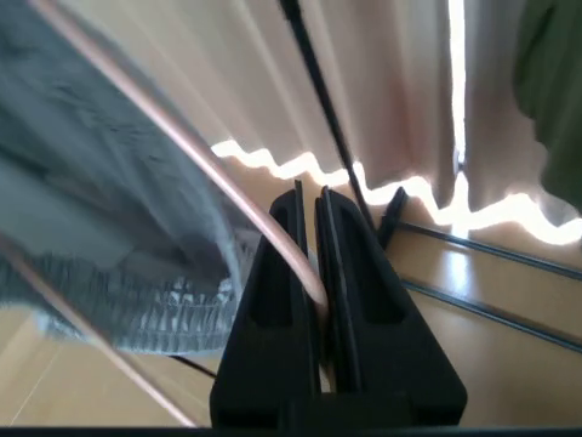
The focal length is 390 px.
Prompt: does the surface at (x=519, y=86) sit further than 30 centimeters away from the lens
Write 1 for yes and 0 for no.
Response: 1

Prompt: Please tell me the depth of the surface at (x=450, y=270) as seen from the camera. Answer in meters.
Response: approximately 0.969 meters

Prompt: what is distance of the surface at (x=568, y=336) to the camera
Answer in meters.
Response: approximately 0.819 meters

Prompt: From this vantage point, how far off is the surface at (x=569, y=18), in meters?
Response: approximately 0.450 meters

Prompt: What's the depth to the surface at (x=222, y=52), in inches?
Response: approximately 34.5 inches

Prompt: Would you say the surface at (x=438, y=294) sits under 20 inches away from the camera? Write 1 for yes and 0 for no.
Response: 0

